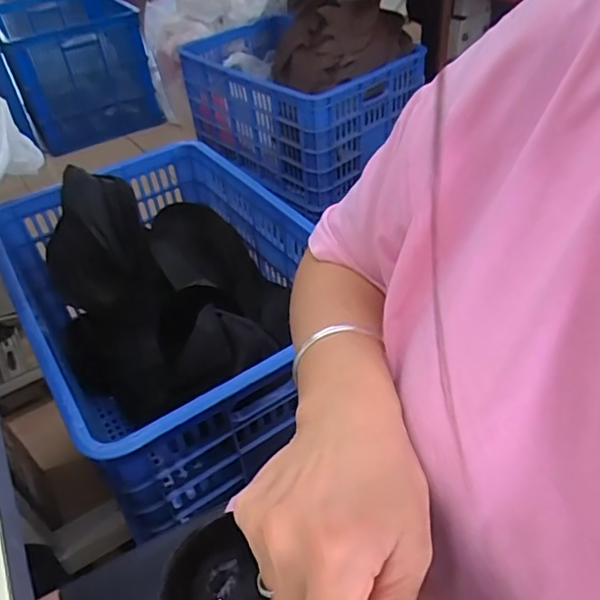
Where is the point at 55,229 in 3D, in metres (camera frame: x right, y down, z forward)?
(-0.454, -0.131, 0.955)

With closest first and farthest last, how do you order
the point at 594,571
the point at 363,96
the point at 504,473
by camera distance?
the point at 594,571
the point at 504,473
the point at 363,96

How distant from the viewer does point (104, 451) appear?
1.722 feet

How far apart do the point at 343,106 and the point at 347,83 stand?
5.7cm

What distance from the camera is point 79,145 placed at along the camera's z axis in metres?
2.49

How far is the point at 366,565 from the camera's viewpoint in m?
0.19

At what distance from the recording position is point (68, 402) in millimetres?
568

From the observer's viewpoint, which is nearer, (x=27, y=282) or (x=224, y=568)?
(x=224, y=568)

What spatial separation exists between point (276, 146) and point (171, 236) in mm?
507

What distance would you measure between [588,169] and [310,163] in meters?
1.08

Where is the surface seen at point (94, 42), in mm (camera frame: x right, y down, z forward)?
(-862, -1079, 2140)

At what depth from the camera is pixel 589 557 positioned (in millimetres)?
196

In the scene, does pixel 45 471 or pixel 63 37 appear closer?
pixel 45 471

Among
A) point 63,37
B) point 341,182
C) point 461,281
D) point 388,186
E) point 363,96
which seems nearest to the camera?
point 461,281

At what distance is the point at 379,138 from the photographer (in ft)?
4.46

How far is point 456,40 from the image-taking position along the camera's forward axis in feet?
4.20

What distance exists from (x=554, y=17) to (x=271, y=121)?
109.9cm

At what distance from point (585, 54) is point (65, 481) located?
1.29 m

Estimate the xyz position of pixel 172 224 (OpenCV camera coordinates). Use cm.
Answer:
(-22.9, -13.5, 93.0)

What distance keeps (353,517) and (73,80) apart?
2.45m

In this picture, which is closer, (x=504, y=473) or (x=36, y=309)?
(x=504, y=473)

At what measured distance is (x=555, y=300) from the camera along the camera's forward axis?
21.5 cm

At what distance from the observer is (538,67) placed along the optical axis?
0.23 m
